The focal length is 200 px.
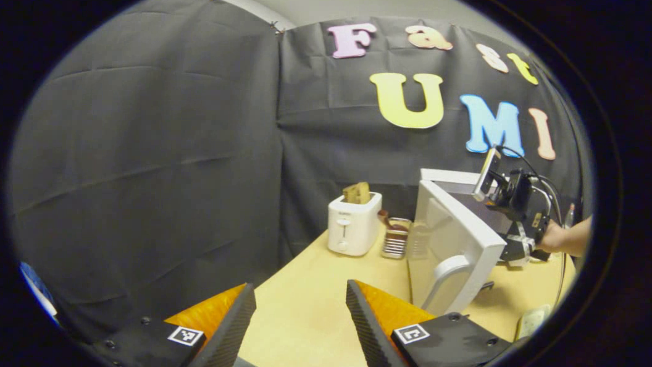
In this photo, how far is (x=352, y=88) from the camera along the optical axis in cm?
86.8

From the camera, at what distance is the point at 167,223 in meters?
0.49

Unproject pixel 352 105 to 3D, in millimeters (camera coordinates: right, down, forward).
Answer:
(135, -429, 884)

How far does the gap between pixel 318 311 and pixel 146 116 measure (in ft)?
2.59

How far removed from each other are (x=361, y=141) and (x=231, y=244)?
790mm

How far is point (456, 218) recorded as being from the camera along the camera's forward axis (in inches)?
9.22

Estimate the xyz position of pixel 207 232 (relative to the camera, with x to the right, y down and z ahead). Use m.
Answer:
(-0.451, 0.205, 0.632)

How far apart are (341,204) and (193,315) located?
0.54m

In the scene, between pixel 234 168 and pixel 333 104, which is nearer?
pixel 234 168

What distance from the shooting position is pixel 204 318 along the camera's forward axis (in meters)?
0.07

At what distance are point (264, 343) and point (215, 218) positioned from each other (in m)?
0.58

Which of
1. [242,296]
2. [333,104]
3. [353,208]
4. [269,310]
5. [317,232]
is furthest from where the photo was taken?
[317,232]

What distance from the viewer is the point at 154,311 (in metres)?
0.35

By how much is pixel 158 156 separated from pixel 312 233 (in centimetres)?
90.4

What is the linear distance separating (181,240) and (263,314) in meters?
0.46

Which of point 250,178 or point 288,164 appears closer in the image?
point 250,178

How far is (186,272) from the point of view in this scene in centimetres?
52.8

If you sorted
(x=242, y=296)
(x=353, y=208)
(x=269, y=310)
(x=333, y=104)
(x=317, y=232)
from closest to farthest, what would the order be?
(x=242, y=296), (x=269, y=310), (x=353, y=208), (x=333, y=104), (x=317, y=232)

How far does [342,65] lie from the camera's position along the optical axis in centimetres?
85.6

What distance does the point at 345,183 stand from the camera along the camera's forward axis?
971mm

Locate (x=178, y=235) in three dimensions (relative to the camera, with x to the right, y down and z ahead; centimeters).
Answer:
(-50.9, 19.8, 52.0)

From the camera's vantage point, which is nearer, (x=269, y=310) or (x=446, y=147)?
(x=269, y=310)

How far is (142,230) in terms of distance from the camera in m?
0.40
